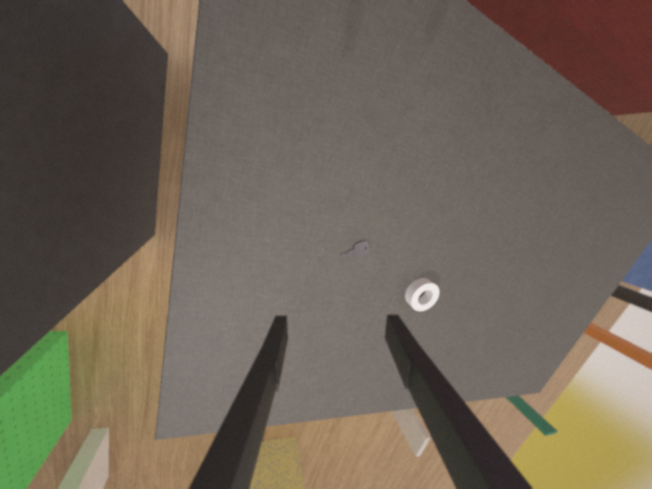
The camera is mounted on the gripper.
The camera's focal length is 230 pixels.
Is the target, the roll of tape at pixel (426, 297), left or right of where the fingers are?
right
What is the forward (approach-axis) distance from the jaw tips to the roll of tape (centimeters)? Round it.
26
If the end effector should aim straight at the spot at pixel (452, 128), what in-plane move is needed (centimeters)? Round it. Positive means right and up.
[+18, +16]
